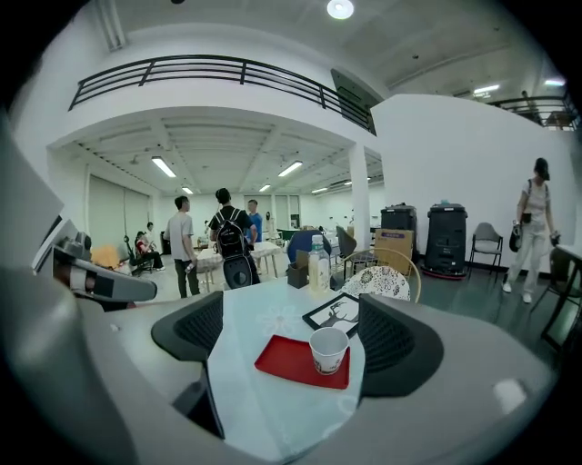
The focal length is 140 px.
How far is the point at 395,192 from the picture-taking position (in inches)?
96.31

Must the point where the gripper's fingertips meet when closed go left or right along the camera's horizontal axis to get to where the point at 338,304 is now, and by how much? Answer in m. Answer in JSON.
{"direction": "right", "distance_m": 0.174}

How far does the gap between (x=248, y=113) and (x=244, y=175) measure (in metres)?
3.414

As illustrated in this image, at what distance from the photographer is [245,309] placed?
1.479ft

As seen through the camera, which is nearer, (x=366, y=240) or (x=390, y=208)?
(x=390, y=208)

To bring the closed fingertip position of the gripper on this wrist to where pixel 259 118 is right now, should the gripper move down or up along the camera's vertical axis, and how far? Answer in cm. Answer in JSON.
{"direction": "up", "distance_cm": 156.7}

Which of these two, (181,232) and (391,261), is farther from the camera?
(391,261)

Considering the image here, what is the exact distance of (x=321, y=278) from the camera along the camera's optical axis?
0.500 meters

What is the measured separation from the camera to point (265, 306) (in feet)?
1.541

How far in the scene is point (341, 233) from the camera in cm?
158.8

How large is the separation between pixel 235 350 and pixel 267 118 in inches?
88.51

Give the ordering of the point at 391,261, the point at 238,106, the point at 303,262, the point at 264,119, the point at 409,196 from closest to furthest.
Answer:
the point at 303,262 < the point at 238,106 < the point at 264,119 < the point at 391,261 < the point at 409,196

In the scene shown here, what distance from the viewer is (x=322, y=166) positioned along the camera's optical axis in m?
3.794

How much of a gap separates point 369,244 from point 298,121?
2.465 m

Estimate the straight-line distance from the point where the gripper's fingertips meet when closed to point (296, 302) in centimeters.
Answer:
43.9

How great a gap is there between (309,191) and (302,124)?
3.679 meters

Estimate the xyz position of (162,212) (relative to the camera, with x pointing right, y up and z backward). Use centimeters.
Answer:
(-515.6, 73.3, -435.5)

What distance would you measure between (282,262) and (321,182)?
348.5 centimetres

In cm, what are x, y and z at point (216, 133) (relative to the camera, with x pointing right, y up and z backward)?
(-132.6, 176.0, -201.5)

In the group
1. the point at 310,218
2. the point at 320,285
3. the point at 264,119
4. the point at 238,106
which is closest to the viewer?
the point at 320,285

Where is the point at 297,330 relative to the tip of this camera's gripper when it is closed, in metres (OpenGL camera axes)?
(0.029, -0.237, -0.241)

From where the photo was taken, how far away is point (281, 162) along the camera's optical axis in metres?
3.764

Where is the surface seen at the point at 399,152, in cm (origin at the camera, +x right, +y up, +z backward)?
(227.0, 162.6, -219.1)

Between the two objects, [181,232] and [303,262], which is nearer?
[303,262]

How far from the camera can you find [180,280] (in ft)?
5.602

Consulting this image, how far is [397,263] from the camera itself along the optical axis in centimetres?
180.3

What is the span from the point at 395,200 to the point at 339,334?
317.8 centimetres
